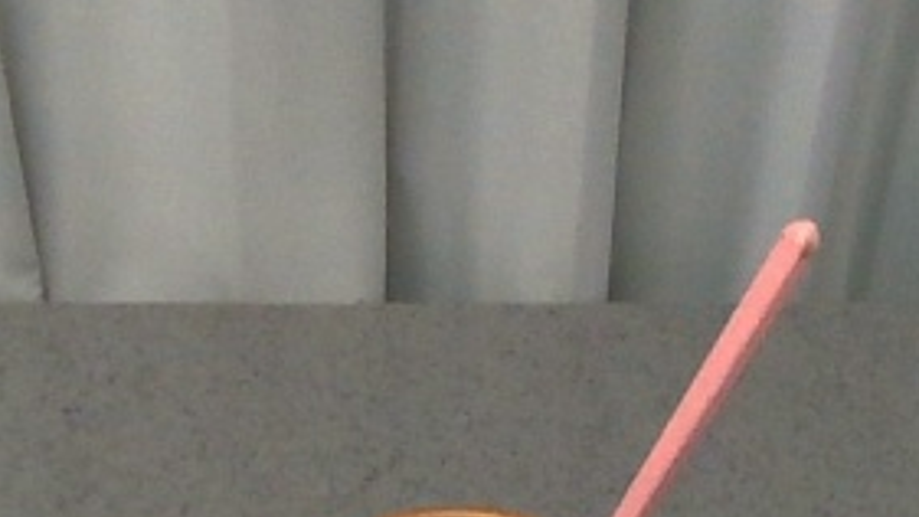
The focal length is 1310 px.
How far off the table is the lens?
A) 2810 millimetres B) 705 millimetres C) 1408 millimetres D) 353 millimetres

D

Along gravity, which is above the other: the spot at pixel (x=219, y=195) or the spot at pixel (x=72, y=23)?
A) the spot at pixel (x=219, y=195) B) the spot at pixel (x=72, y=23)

B

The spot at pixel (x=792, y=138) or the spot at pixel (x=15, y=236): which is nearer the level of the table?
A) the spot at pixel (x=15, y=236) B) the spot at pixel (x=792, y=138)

A

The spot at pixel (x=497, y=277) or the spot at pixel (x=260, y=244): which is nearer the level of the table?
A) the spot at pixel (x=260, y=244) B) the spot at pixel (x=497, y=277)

B

